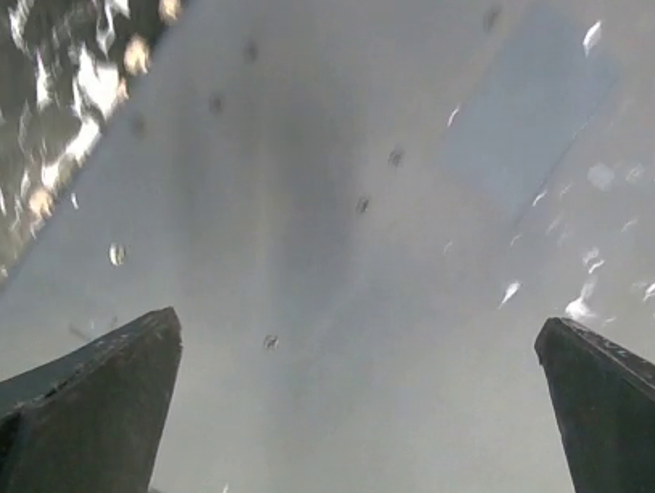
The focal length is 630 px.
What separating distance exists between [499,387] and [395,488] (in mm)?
66

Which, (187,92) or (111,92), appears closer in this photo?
(187,92)

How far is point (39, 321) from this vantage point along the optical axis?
24.2 cm

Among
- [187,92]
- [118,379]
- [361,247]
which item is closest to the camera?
[118,379]

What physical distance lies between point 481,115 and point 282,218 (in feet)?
0.302

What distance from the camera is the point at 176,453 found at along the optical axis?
0.262 metres

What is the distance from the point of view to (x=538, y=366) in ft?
0.927

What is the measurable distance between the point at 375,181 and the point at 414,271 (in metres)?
0.042

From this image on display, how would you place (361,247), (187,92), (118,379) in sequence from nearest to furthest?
(118,379) → (187,92) → (361,247)

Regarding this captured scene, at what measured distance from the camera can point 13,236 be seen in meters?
0.277

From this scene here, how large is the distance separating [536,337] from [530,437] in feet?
0.165

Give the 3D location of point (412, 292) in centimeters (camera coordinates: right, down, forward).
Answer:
(3.6, 2.0, 26.5)

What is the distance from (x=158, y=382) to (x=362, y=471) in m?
0.167

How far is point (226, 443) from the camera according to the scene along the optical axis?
264 mm

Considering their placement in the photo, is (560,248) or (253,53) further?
(560,248)

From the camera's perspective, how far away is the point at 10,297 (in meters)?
0.239

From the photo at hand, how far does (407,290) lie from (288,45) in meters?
0.109

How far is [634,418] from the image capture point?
9.8cm

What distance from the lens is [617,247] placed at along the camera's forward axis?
0.910 feet

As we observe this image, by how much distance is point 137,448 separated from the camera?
0.125 meters

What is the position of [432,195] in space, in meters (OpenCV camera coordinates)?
(0.044, -0.021, 0.258)

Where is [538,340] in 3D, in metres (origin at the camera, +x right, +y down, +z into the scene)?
(0.095, 0.042, 0.276)

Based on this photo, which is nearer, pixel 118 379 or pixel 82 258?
pixel 118 379
